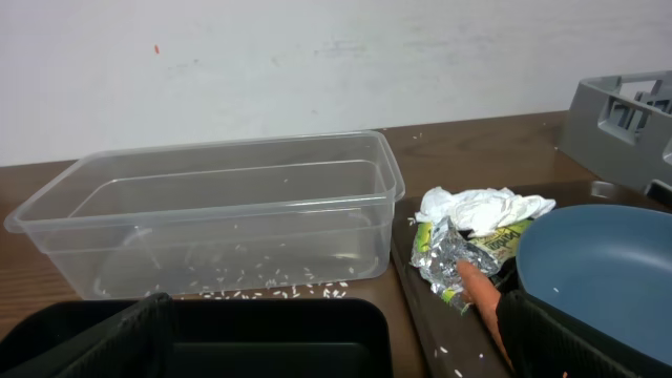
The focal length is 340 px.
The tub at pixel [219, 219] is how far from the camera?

26.5 cm

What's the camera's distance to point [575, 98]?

48.1 cm

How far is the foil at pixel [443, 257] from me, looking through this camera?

30.6 cm

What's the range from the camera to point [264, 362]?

25.1 cm

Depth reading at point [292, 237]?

28.0 cm

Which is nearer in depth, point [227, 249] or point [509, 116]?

Point [227, 249]

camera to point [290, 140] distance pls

36.9 cm

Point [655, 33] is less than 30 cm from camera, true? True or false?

False

